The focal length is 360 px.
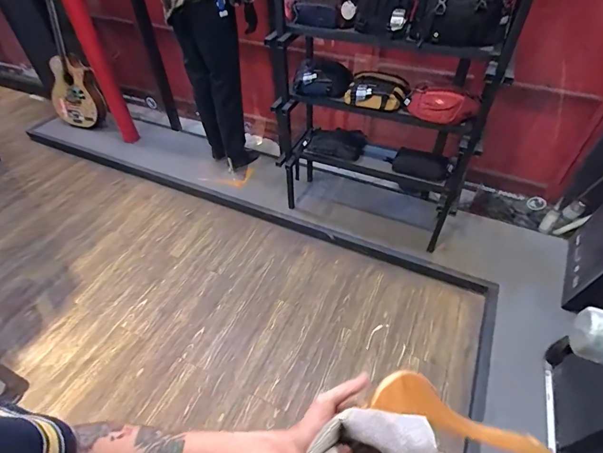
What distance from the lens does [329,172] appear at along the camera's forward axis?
226.6cm

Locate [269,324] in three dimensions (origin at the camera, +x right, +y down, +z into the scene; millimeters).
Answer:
(-149, 461, 1679)

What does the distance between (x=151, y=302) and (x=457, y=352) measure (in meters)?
1.45

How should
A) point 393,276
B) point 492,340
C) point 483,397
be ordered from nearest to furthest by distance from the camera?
point 483,397 < point 492,340 < point 393,276

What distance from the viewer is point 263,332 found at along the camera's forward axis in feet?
5.42

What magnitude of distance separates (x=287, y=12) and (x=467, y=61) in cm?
84.9

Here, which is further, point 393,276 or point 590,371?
point 393,276

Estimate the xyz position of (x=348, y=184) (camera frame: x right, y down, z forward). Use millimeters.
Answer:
(298, -265, 2254)

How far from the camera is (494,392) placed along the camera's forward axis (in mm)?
1423

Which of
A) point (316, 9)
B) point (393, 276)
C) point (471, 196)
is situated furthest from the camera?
point (471, 196)

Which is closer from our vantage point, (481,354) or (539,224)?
(481,354)

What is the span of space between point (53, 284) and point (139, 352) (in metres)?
0.73

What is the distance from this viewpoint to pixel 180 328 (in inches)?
65.99

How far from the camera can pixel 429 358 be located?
1.57m

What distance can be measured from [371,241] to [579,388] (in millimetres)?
1092

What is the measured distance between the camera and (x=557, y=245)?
185.9cm

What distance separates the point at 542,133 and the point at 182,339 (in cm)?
218.1

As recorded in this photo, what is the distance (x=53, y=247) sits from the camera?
1999 mm

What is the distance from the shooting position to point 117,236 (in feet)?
6.76

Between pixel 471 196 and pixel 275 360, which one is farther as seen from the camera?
pixel 471 196

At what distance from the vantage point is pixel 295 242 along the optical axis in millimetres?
2042

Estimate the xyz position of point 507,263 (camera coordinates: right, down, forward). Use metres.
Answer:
(1.118, 0.200, 1.943)

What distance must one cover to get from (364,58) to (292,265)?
1.33m
